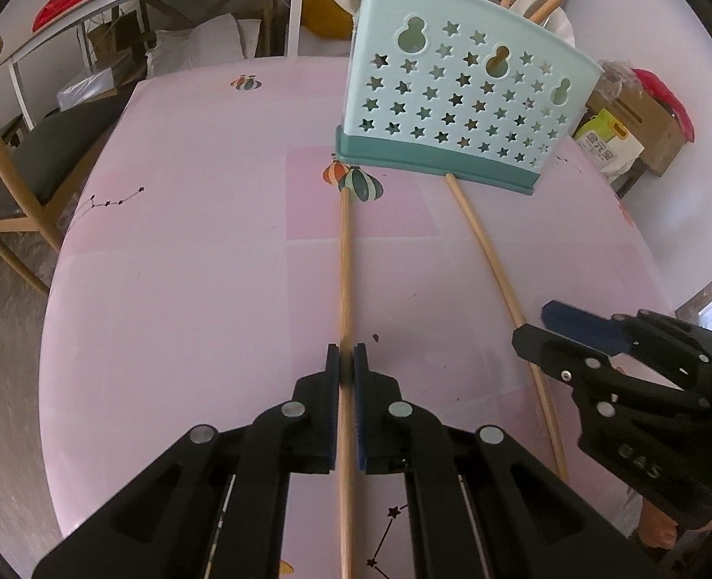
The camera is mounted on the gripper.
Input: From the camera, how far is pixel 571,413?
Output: 13.5 cm
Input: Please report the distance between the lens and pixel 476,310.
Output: 16.0 cm
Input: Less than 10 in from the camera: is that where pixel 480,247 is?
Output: yes
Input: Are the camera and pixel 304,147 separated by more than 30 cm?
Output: no
